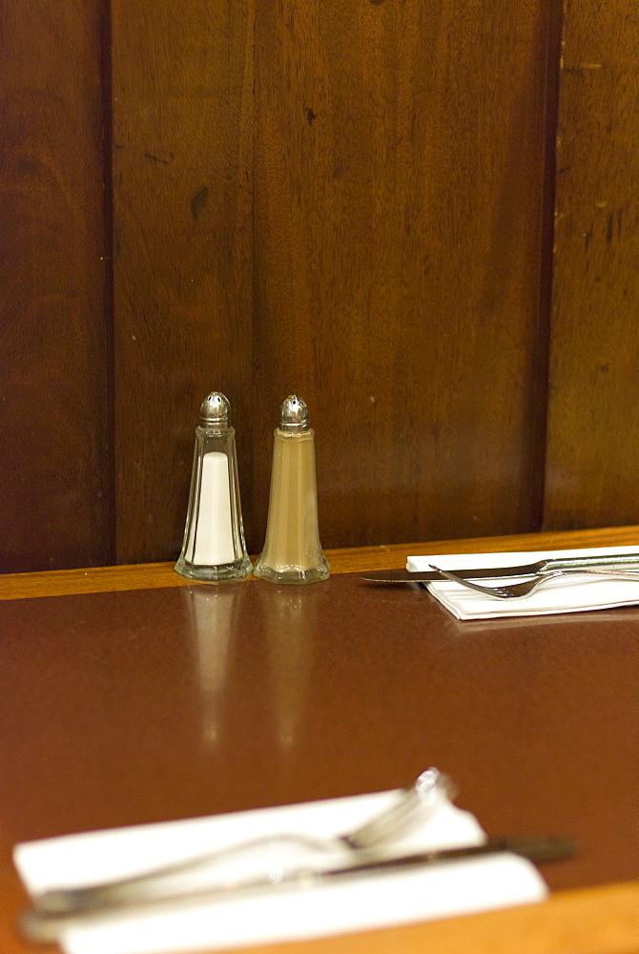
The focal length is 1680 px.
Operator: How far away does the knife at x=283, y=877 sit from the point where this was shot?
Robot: 63.2 centimeters.
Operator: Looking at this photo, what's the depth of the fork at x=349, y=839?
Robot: 66.0 centimeters.
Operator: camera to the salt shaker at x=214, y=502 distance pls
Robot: 95.6 centimeters.
